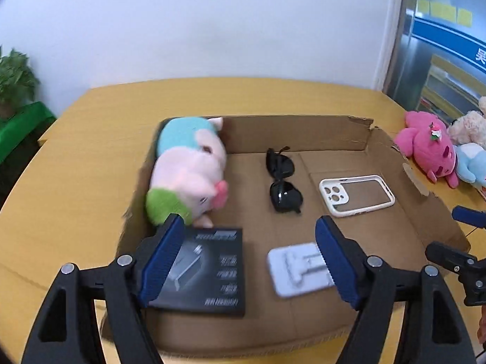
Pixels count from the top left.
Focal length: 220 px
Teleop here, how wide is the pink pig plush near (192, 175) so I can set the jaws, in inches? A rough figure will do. Edge to edge, the pink pig plush near (192, 175) spans 4in.
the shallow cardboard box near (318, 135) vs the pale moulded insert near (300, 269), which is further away From the camera's viewpoint, the farther of the shallow cardboard box near (318, 135) and the pale moulded insert near (300, 269) is the shallow cardboard box.
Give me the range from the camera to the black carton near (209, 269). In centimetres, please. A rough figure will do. The camera is separated from the black carton near (209, 269) by 19cm.
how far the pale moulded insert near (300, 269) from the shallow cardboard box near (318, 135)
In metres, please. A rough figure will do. distance from the pale moulded insert near (300, 269) to the shallow cardboard box near (318, 135) is roughly 0.28m
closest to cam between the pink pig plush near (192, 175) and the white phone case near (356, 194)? The pink pig plush near (192, 175) and the white phone case near (356, 194) differ in depth, and the closer of them is the pink pig plush.
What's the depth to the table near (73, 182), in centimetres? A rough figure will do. The range from the camera to the table near (73, 182) is 32cm.
